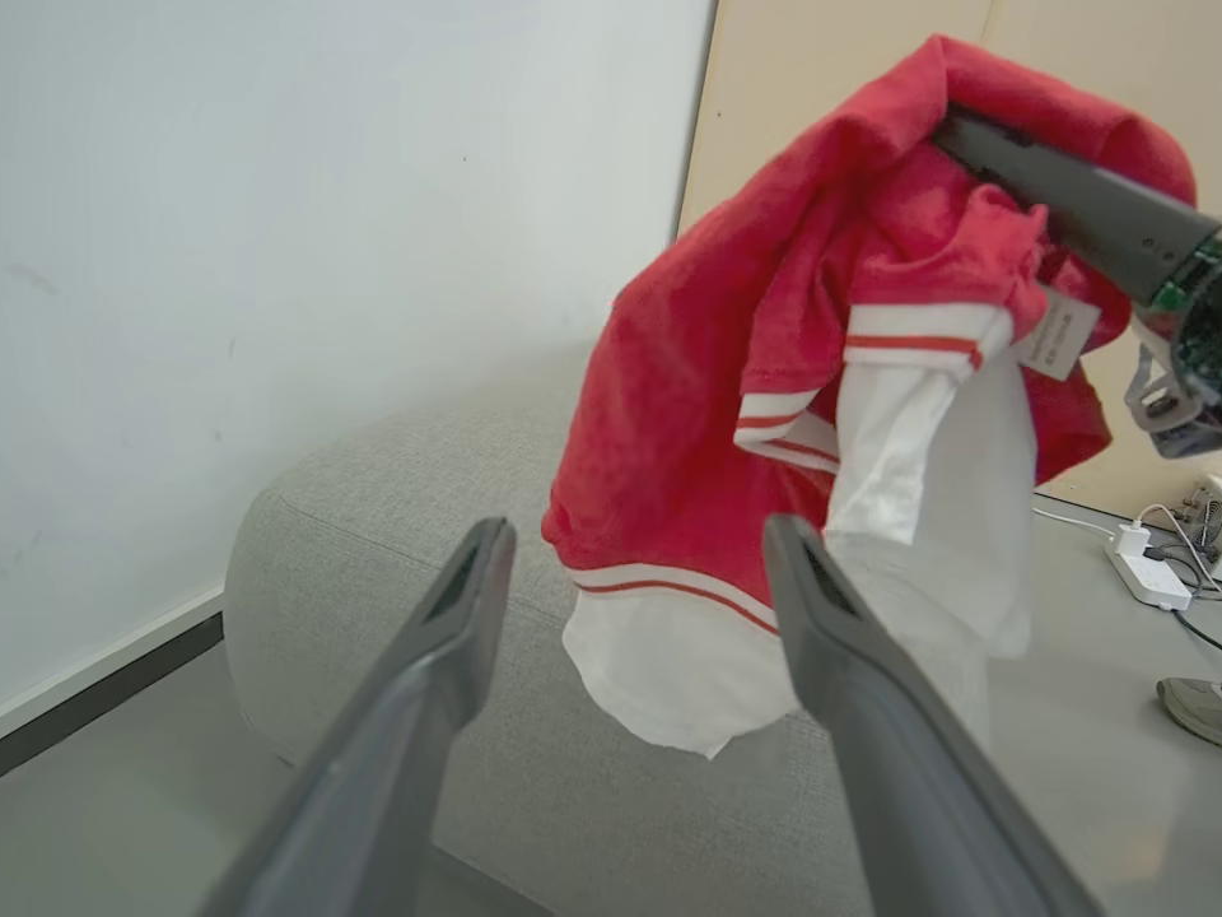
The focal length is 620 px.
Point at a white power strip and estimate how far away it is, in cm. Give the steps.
Location: (1144, 580)
Endpoints: (1118, 529), (1172, 609)
Apparent size = √((1172 − 1118)² + (609 − 529)²) = 97 px
Physical size ≈ 17.5 cm
Depth = focal length × physical size ÷ apparent size = 620 × 17.5 ÷ 97 = 111.9 cm
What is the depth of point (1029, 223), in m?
0.159
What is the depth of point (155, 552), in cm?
61.8
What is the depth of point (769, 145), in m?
1.378
